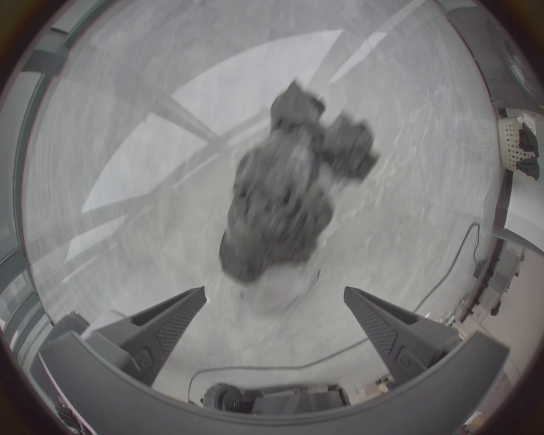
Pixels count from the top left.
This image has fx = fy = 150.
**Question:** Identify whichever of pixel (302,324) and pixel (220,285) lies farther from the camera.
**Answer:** pixel (302,324)

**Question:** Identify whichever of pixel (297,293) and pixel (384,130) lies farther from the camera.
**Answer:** pixel (297,293)

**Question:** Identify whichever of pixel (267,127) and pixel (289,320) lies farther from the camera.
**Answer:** pixel (289,320)

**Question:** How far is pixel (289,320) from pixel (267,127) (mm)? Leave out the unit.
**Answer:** 270

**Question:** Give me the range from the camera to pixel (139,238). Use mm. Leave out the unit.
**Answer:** 154

